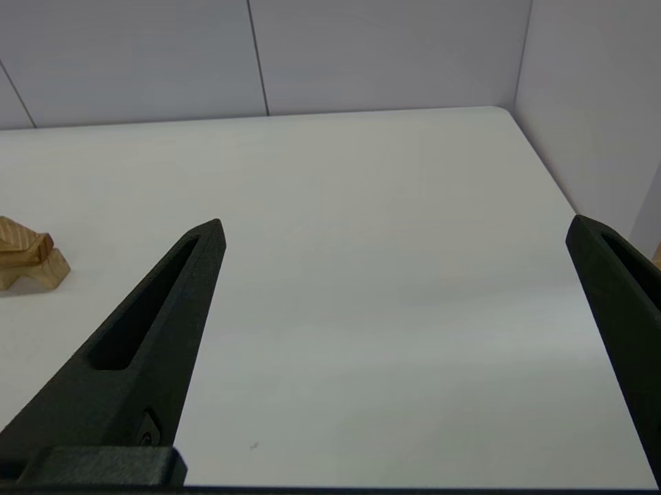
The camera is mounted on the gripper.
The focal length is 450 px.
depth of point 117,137 roughly 27.3 in
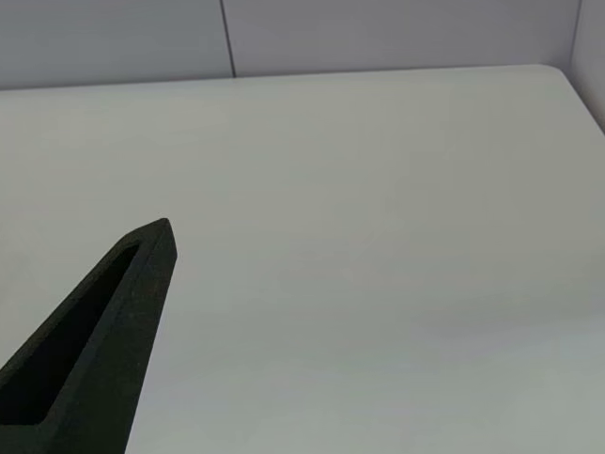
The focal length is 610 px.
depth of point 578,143 roughly 21.0 in
